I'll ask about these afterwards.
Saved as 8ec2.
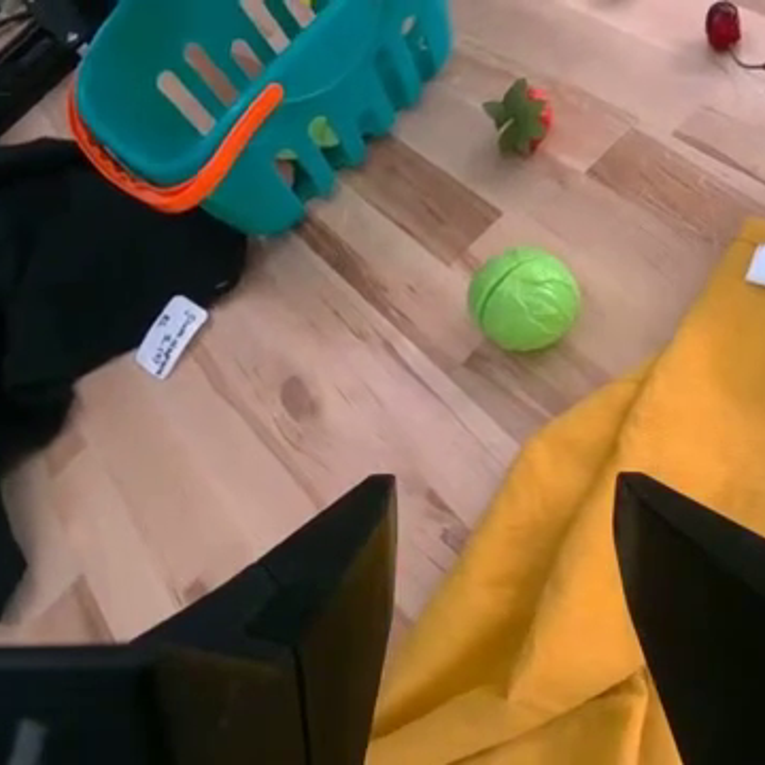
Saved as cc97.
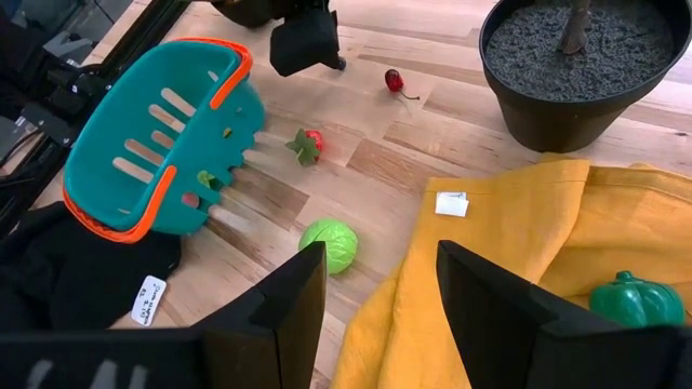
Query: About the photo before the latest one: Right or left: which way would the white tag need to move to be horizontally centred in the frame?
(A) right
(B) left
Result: (A) right
